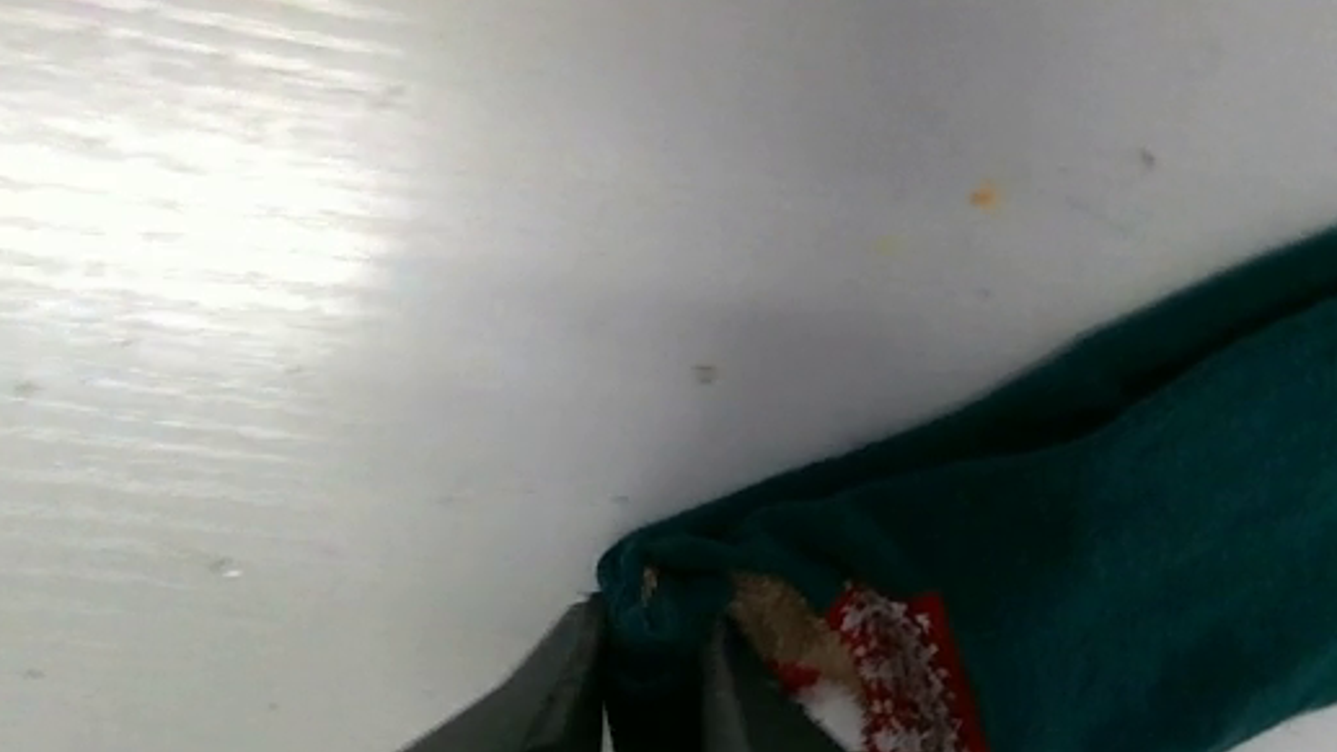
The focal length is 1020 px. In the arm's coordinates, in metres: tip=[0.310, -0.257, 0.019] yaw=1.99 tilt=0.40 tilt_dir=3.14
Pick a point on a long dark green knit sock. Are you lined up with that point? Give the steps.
Long dark green knit sock: at (1221, 523)
Spot straight below the gripper: (656, 630)
Error right in the picture ≈ 0.087 m
Error up in the picture ≈ 0.011 m
Picture right, in the arm's axes = (cos(yaw), sin(yaw)) = (cos(1.99), sin(1.99)) = (-0.407, 0.913)
Picture up, in the arm's axes = (-sin(yaw), cos(yaw)) = (-0.913, -0.407)
Move = error right × picture right + error up × picture up = 0.087 × (-0.407, 0.913) + 0.011 × (-0.913, -0.407) = (-0.045, 0.075) m
Target = tip + move = (0.310, -0.257) + (-0.045, 0.075) = (0.265, -0.182) m
Length of the move = √((-0.045)² + 0.075²) = 0.087 m
Lined up (within 0.02 m)? 0.087 ≥ 0.02, so no
